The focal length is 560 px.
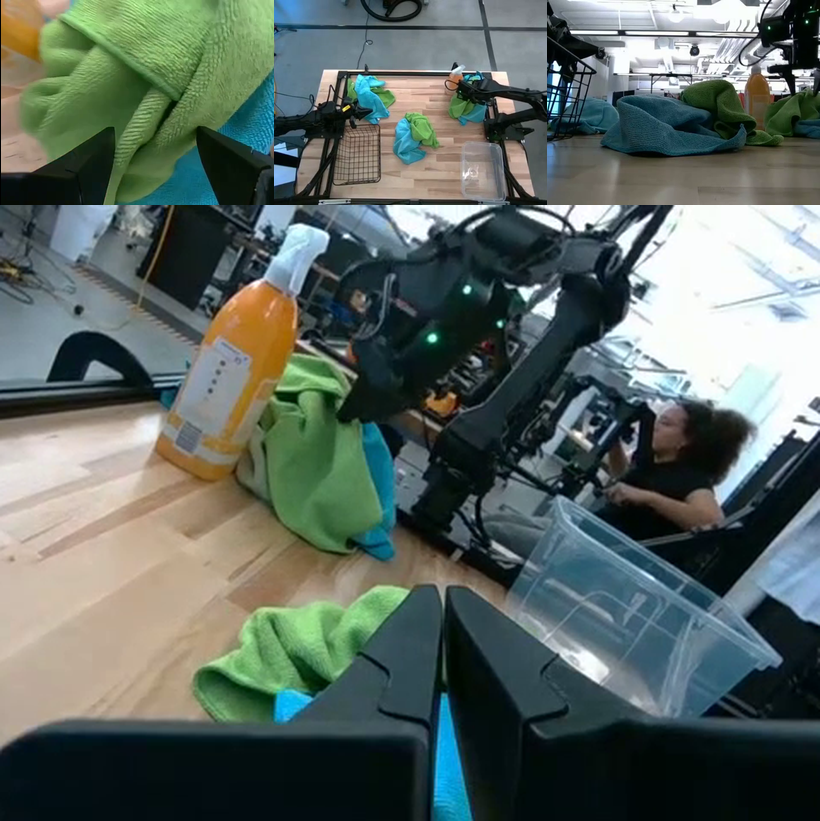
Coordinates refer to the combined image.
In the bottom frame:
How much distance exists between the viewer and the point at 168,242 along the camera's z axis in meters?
5.297

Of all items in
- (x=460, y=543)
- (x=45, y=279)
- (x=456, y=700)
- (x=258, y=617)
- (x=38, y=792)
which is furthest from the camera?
(x=45, y=279)

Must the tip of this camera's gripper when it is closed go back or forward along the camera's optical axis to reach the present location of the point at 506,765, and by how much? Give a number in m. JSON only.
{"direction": "back", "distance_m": 0.042}

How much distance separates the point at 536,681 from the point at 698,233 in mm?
5590

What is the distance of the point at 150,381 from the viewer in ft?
2.058

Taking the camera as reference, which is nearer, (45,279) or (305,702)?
(305,702)

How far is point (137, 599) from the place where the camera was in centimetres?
35.5

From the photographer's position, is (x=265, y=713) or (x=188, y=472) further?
(x=188, y=472)

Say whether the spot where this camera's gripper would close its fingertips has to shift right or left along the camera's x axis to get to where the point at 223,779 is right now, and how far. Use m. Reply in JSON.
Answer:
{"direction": "left", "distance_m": 0.019}

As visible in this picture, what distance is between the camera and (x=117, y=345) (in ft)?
1.965

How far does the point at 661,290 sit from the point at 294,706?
17.699 ft

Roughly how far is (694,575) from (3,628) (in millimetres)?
760

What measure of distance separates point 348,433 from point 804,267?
200.89 inches

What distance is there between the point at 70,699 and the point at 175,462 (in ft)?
1.032

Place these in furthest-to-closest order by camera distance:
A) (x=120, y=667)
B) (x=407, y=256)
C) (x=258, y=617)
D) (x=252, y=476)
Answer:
(x=252, y=476) > (x=407, y=256) > (x=258, y=617) > (x=120, y=667)

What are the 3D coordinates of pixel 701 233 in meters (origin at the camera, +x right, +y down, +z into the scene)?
(2.390, -2.294, 4.576)

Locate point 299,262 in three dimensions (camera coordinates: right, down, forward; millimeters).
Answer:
(-101, -228, 502)

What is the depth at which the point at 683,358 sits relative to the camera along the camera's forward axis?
15.854 ft

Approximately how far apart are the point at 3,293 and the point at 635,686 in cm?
406.3

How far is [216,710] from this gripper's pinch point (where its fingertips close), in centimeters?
24.7

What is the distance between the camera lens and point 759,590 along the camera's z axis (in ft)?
10.722

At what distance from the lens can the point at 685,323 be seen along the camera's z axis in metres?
4.801

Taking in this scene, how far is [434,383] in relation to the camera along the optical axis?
1.890 feet

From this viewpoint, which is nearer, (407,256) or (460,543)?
(407,256)

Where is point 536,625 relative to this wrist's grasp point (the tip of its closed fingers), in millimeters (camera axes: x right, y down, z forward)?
(131, 102, 495)

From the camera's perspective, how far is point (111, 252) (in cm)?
529.0

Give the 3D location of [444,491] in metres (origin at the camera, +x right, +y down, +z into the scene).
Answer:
(0.047, -0.029, 0.759)
